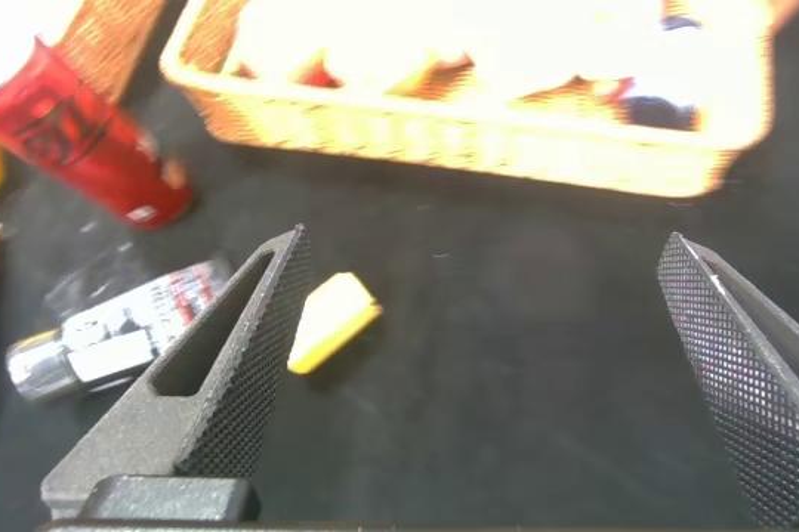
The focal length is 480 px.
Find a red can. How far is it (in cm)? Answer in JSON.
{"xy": [54, 123], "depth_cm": 26.3}
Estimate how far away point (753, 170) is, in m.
0.354
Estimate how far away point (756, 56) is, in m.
0.307
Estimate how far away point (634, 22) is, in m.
0.341
